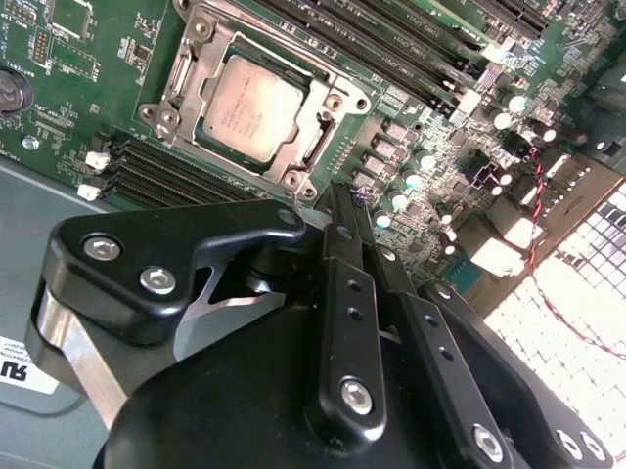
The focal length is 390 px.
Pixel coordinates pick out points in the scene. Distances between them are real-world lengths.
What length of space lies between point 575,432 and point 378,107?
15.7cm

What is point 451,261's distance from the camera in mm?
243

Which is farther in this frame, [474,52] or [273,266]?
[474,52]

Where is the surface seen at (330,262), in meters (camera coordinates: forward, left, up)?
(0.098, -0.005, -0.008)

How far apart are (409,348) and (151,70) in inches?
7.02

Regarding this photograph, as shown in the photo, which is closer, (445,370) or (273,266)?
(445,370)

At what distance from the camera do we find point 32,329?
79mm

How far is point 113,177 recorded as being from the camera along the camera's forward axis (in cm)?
21.0

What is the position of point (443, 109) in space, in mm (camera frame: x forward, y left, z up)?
(182, -62, 58)

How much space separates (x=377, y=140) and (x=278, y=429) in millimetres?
167

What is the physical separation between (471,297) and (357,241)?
144 millimetres

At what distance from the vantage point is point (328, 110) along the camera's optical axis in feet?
0.628

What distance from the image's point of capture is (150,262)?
0.075 m

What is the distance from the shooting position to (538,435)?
79 millimetres

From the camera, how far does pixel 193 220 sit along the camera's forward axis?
0.302 feet

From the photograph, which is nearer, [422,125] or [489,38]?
[489,38]

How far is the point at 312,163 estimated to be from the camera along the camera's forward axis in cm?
20.5

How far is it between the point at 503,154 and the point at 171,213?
18.2 centimetres

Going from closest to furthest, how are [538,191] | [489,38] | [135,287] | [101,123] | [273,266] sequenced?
[135,287] → [273,266] → [489,38] → [538,191] → [101,123]

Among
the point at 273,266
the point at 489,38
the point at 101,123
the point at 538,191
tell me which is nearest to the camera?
the point at 273,266

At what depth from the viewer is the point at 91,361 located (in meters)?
0.068

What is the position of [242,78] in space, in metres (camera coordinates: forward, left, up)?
(0.182, 0.033, 0.073)

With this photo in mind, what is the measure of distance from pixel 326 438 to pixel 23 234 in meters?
0.190
